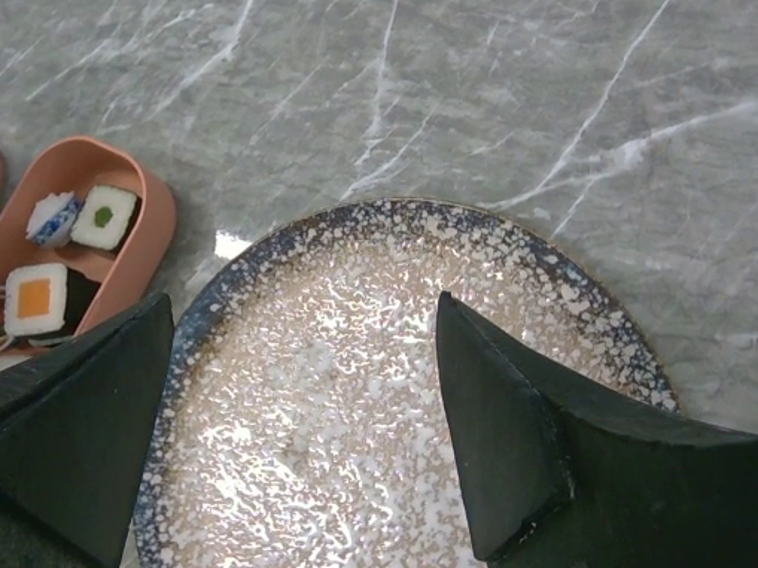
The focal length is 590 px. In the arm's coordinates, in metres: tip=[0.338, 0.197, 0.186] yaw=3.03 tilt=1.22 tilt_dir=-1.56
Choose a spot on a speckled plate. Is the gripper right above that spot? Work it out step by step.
Speckled plate: at (301, 477)
Spot straight below the gripper: (420, 373)
Gap right in the picture ≈ -0.064 m
Gap up in the picture ≈ -0.050 m
Picture right, in the arm's axes = (cos(yaw), sin(yaw)) = (cos(3.03), sin(3.03)) = (-0.994, 0.111)
Picture up, in the arm's axes = (-sin(yaw), cos(yaw)) = (-0.111, -0.994)
Move = gap right × picture right + gap up × picture up = -0.064 × (-0.994, 0.111) + (-0.050) × (-0.111, -0.994) = (0.069, 0.043) m
Target = tip + move = (0.338, 0.197) + (0.069, 0.043) = (0.407, 0.240) m
Length of the move = √(0.069² + 0.043²) = 0.081 m
Lined up (within 0.02 m)? 0.081 ≥ 0.02, so no
